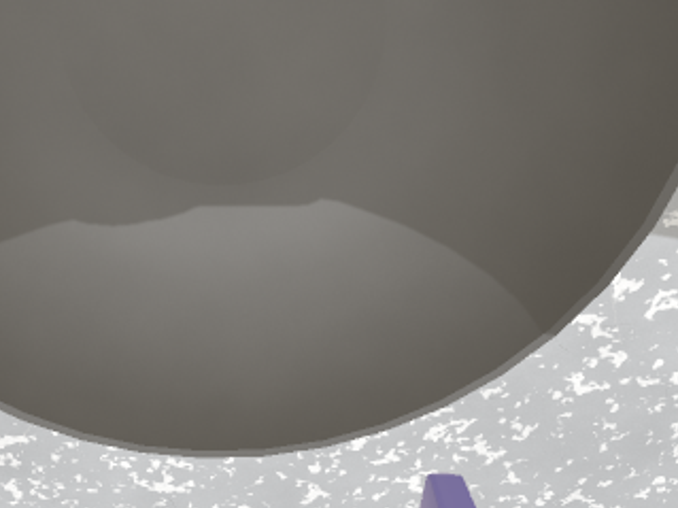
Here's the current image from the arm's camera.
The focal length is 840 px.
> Estimate the distance between the camera and the spot at column 200, row 472. Tell me briefly.
It's 31.0 cm away.
> Judging from the image, how far is the spot at column 171, row 92 from the bowl at pixel column 217, row 109? Tell me briefly.
They're about 1.3 cm apart.
> How long would a straight line from the spot at column 415, row 311 to the spot at column 86, row 339 be? Tell me briefly.
Roughly 9.3 cm.
> is the bowl at pixel column 217, row 109 closer than 10 cm to the camera
(Y/N)
N
> How far off is the spot at column 86, row 339 from whoever took this picture? Tell me briefly.
About 23.2 cm from the camera.
> Tell me by how much the spot at column 239, row 464 is farther from the camera than the spot at column 5, row 288. Tell me briefly.
It's 8.9 cm deeper.
> Depth estimate for the spot at column 171, row 92, please. Tell me briefly.
The depth is 22.0 cm.
